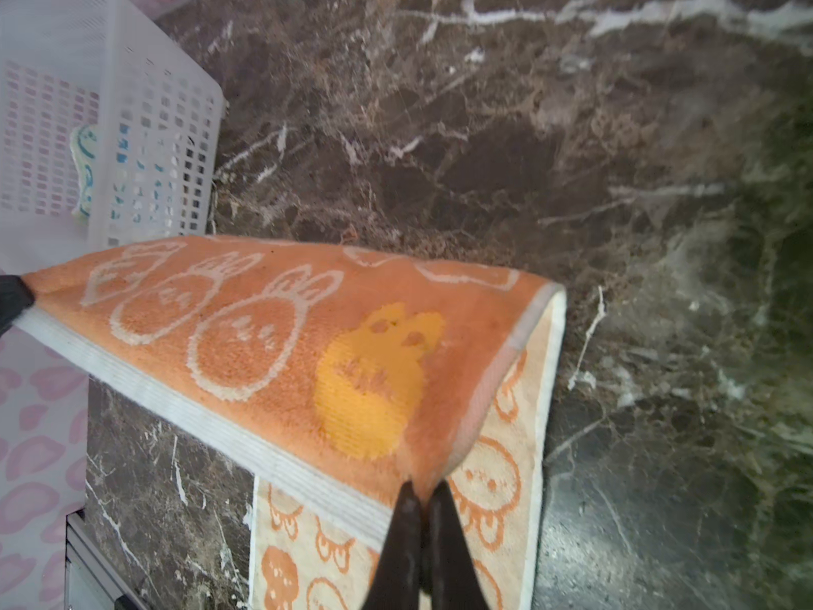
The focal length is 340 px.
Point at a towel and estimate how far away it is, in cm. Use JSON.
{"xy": [355, 367], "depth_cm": 10.9}
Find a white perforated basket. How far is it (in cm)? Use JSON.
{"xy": [84, 62], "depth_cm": 42.1}
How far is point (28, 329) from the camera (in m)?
0.180
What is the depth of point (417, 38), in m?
0.237
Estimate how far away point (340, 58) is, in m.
0.272
